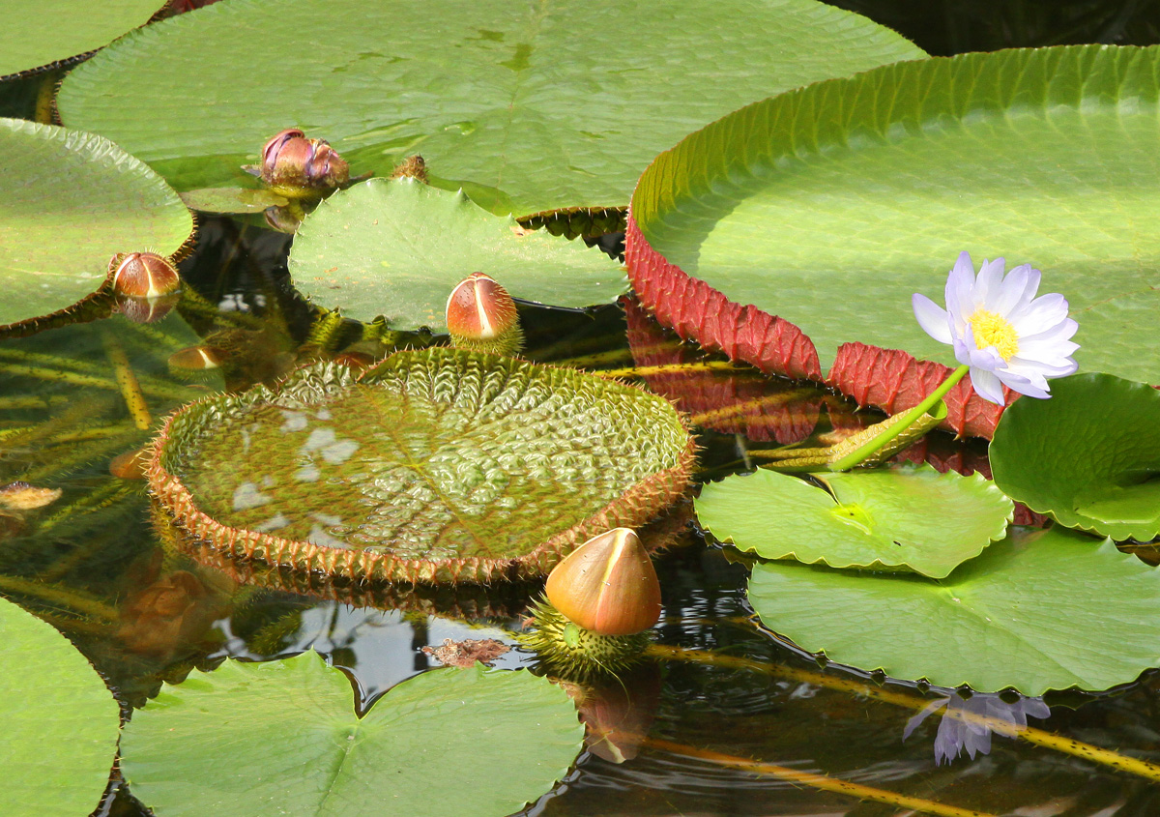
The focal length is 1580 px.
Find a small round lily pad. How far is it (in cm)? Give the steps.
Position in the image: (860, 517)
Opposite edges: (698, 513), (1009, 520)
Size in the image = √((1009 - 698)² + (520 - 513)²) = 311 px
Physical size ≈ 25.6 cm
Distance from the camera = focal length × physical size / size in the image = 1580 × 25.6 / 311 = 130.1 cm
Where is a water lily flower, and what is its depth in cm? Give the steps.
Position in the image: (1001, 329)
Opposite edges: (915, 294), (1069, 374)
Size in the image = √((1069 - 915)² + (374 - 294)²) = 174 px
Physical size ≈ 14.0 cm
Distance from the camera = focal length × physical size / size in the image = 1580 × 14.0 / 174 = 127.1 cm
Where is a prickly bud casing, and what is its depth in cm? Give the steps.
Position in the image: (608, 585)
Opposite edges: (547, 577), (659, 592)
Size in the image = √((659 - 547)² + (592 - 577)²) = 113 px
Physical size ≈ 8.2 cm
Distance from the camera = focal length × physical size / size in the image = 1580 × 8.2 / 113 = 114.7 cm
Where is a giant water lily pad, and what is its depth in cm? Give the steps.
Position in the image: (423, 464)
Opposite edges: (150, 479), (688, 455)
Size in the image = √((688 - 150)² + (479 - 455)²) = 539 px
Physical size ≈ 46.0 cm
Distance from the camera = focal length × physical size / size in the image = 1580 × 46.0 / 539 = 134.8 cm
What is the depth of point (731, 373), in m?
1.58
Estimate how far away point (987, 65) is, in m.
1.88
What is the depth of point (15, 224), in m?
1.72
